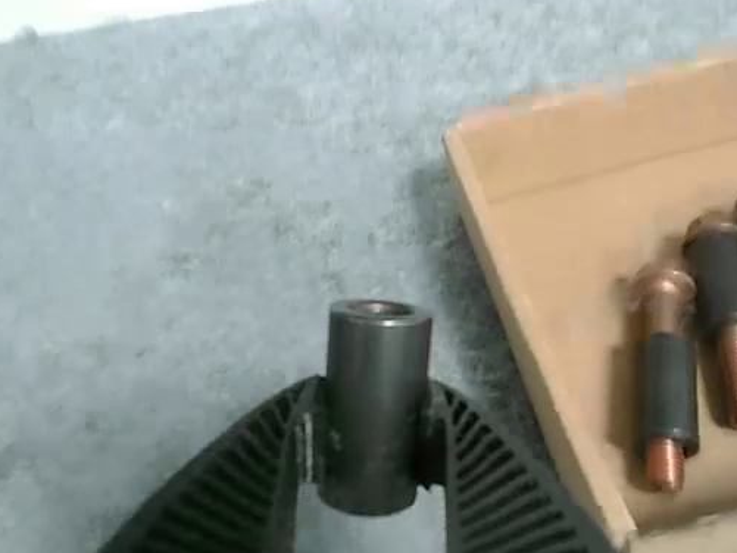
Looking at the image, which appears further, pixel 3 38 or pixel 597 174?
pixel 3 38

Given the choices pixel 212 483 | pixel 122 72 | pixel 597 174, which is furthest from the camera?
pixel 122 72

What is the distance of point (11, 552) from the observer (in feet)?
0.676

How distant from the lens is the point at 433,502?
19.0 cm

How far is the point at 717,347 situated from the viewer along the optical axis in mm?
195

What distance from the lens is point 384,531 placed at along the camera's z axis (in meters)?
0.187

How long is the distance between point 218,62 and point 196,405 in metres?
0.225

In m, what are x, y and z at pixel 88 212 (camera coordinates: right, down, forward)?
(-0.126, -0.029, 0.310)

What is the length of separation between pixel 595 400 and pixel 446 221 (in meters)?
0.096

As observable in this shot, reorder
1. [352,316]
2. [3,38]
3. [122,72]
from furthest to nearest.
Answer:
1. [3,38]
2. [122,72]
3. [352,316]

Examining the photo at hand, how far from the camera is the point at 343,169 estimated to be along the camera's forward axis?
0.296m

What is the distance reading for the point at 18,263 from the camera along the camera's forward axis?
296mm

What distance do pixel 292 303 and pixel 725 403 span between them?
148 mm

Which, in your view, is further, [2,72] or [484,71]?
[2,72]

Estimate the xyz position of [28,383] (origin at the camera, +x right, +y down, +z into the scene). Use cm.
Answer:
(-12.2, 3.8, 24.9)

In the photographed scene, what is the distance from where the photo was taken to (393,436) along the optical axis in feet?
0.398

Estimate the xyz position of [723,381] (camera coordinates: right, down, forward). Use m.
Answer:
(0.105, 0.031, 0.192)

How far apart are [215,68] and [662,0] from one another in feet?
0.797

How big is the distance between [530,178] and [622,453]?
4.47 inches

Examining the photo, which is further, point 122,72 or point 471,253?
point 122,72

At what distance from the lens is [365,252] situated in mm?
260

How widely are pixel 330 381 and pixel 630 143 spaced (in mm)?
181

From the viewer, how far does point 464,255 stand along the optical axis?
0.817 ft
